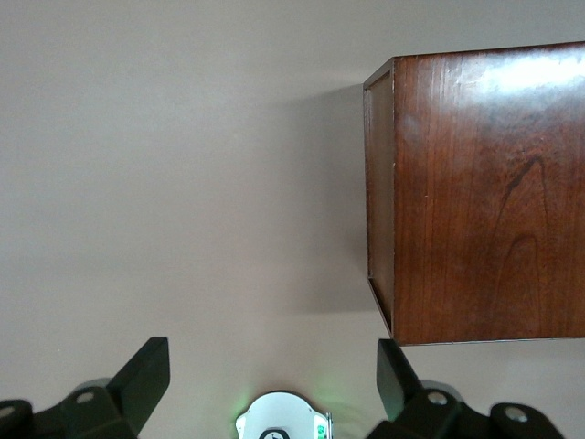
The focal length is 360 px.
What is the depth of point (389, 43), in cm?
55.9
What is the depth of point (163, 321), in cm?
69.5
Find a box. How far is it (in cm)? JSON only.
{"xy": [483, 192], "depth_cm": 40.0}
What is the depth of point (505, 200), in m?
0.401
